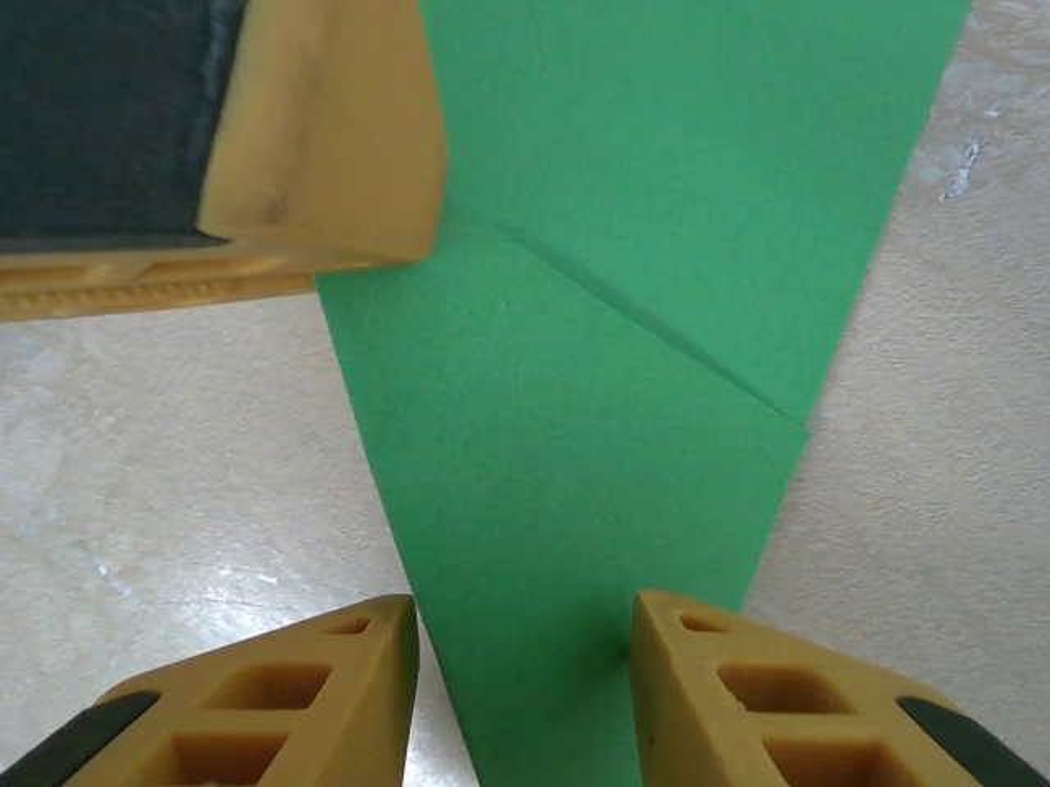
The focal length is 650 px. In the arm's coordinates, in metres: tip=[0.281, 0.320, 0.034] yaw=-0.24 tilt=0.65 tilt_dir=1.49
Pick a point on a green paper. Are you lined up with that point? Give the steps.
Green paper: at (566, 466)
Where the gripper would land, going straight down: (534, 610)
Offset right in the picture ≈ 0.006 m
Offset up in the picture ≈ 0.023 m
Picture right, in the arm's axes = (cos(yaw), sin(yaw)) = (cos(-0.24), sin(-0.24)) = (0.971, -0.238)
Picture up, in the arm's axes = (-sin(yaw), cos(yaw)) = (0.238, 0.971)
Move = offset right × picture right + offset up × picture up = 0.006 × (0.971, -0.238) + 0.023 × (0.238, 0.971) = (0.011, 0.021) m
Goal = tip + move = (0.281, 0.320) + (0.011, 0.021) = (0.292, 0.341) m
Length of the move = √(0.011² + 0.021²) = 0.024 m
Lined up (within 0.02 m)? 0.024 ≥ 0.02, so no
